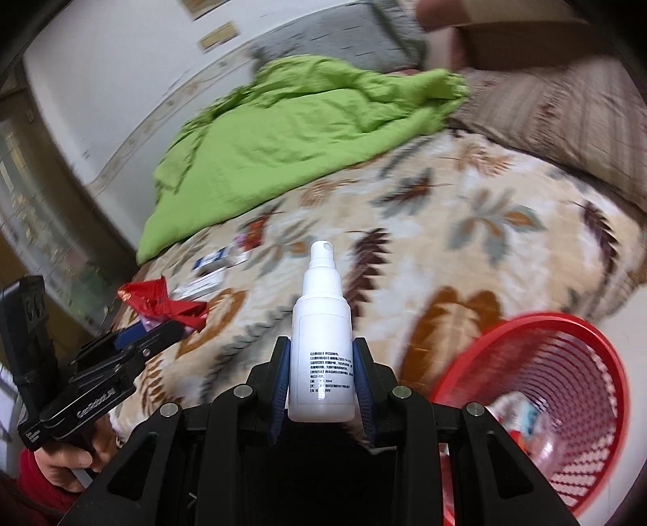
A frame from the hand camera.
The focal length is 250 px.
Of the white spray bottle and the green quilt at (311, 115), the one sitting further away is the green quilt.
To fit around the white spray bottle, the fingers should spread 28 mm.
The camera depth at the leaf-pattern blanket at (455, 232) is 283 mm.
